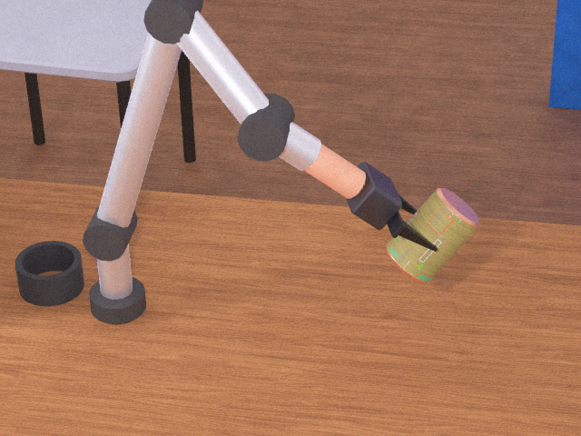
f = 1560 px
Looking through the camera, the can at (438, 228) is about 2.0 meters away.
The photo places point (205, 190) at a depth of 3.6 meters.
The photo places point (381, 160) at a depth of 3.7 meters.
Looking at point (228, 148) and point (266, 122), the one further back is point (228, 148).
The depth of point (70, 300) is 2.3 meters.
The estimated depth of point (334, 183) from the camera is 2.0 meters.
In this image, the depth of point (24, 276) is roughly 2.2 meters.
